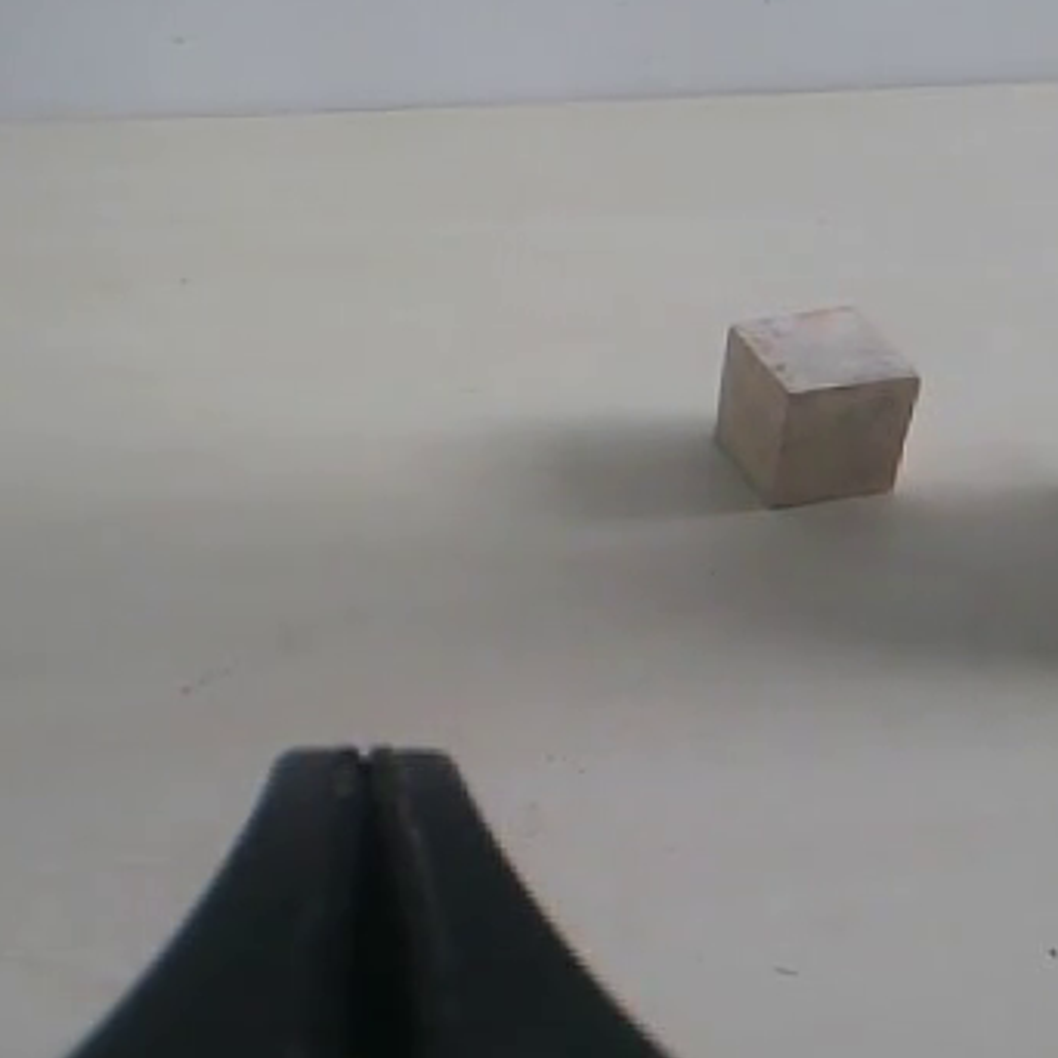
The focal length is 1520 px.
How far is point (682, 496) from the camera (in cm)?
44.0
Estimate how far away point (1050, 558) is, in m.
0.417
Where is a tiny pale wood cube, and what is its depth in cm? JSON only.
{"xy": [818, 394], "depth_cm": 41.6}
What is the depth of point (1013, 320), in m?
0.519
